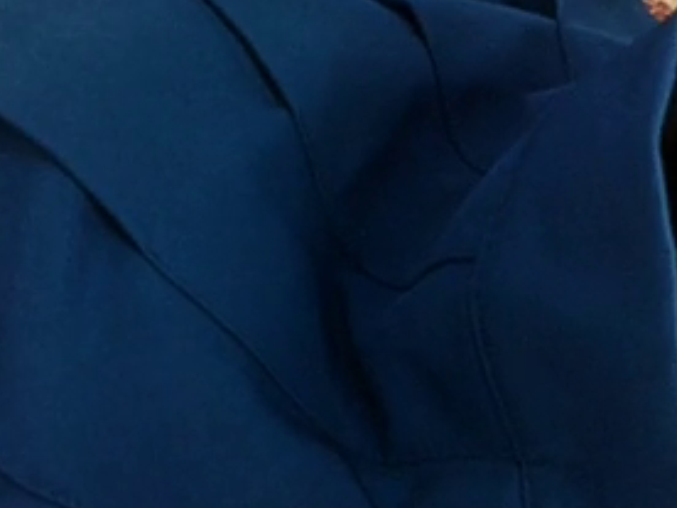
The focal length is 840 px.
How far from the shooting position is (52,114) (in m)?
0.156

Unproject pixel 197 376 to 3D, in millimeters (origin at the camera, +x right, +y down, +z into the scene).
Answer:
(-26, 23, 153)

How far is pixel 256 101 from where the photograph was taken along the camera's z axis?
0.595ft

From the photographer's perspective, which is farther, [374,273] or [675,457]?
[374,273]

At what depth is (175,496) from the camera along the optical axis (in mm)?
142

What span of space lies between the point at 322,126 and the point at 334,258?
0.031m

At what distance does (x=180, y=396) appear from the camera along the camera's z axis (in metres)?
0.150

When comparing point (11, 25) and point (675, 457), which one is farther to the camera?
point (11, 25)

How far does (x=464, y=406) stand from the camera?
154 mm

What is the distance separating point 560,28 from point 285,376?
13.9 centimetres

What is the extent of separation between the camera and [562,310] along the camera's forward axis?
13.3 cm

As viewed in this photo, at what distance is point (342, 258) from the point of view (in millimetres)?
185

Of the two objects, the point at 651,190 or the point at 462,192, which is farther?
the point at 462,192

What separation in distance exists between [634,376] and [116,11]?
13.0 cm

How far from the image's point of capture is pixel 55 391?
141 mm

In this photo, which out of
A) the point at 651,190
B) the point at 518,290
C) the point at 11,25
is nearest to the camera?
the point at 651,190

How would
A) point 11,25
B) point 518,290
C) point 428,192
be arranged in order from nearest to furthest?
point 518,290, point 11,25, point 428,192

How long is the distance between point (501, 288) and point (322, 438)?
0.047m

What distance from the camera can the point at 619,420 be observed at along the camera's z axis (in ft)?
0.434

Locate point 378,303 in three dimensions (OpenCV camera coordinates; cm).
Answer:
(0.9, 1.0, 17.6)

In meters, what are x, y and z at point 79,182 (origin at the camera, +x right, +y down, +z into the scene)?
(-0.049, -0.014, 0.152)

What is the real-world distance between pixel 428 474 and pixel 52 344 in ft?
0.249

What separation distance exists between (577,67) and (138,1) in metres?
0.125
